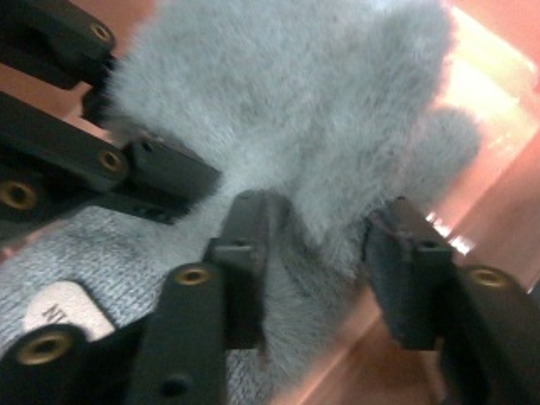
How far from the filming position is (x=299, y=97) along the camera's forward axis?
0.124 metres

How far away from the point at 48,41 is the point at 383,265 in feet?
0.339

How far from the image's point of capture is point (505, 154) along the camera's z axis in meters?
0.158

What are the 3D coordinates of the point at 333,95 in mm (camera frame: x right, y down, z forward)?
(20, -33, 113)

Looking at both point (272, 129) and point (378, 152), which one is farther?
point (272, 129)

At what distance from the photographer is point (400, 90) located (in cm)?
9.7

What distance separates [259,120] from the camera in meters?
0.121

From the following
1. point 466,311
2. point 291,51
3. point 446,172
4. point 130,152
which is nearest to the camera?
point 466,311

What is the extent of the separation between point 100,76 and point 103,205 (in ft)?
0.149

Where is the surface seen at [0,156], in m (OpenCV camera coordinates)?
(-0.050, -0.009, 0.069)

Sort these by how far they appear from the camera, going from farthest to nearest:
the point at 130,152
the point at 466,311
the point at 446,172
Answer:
1. the point at 446,172
2. the point at 130,152
3. the point at 466,311

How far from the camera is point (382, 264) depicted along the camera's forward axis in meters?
0.087

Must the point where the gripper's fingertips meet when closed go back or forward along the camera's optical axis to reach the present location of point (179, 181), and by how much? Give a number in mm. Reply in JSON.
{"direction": "back", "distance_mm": 20}

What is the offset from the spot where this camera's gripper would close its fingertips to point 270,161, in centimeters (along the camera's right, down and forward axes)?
(-1.2, -1.9, 0.1)

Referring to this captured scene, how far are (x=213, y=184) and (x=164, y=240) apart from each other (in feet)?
0.076

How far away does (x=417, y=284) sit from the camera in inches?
2.78

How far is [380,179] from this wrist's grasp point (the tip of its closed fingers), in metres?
0.026

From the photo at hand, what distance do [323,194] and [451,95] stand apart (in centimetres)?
10.7

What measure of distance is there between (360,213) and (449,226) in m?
0.074

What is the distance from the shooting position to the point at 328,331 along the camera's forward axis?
0.113m

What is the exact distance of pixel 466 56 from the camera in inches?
6.76

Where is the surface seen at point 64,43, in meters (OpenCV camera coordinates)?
(-0.054, -0.042, 0.099)

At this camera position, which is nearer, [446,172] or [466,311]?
[466,311]

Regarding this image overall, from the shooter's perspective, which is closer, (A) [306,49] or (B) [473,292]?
(B) [473,292]

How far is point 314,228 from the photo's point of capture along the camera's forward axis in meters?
0.103

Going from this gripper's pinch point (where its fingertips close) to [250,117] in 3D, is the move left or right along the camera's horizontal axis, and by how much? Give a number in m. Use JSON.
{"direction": "left", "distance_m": 0.018}
